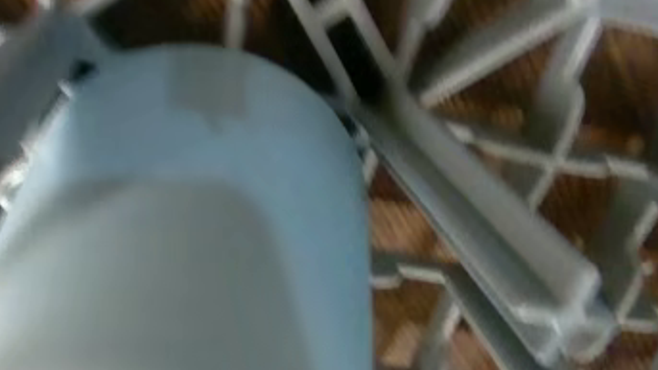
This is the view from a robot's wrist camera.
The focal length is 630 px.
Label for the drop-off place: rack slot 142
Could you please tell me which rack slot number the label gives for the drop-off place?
The label gives rack slot 142.
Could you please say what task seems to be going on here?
It seems that a cup is being placed in or taken from a dish rack.
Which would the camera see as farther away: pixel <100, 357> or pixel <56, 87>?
Pixel <56, 87>
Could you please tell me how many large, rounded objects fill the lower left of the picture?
There is one large, rounded object there.
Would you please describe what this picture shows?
This blurry close-up shows a smooth, pale blue rounded object, which looks like a cup, beside a grey rack-like framework above a brown surface that looks like wood.
